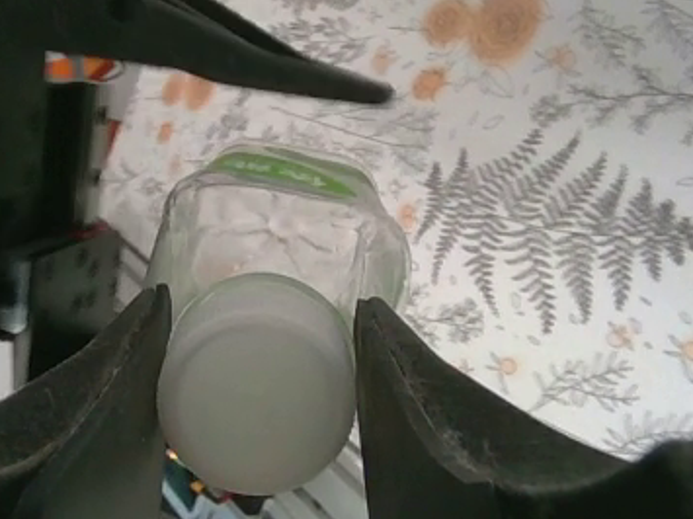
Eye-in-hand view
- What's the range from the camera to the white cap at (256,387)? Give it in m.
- Roughly 0.124 metres
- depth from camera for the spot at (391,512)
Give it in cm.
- Roughly 10.0 centimetres
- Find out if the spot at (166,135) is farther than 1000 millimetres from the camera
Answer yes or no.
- No
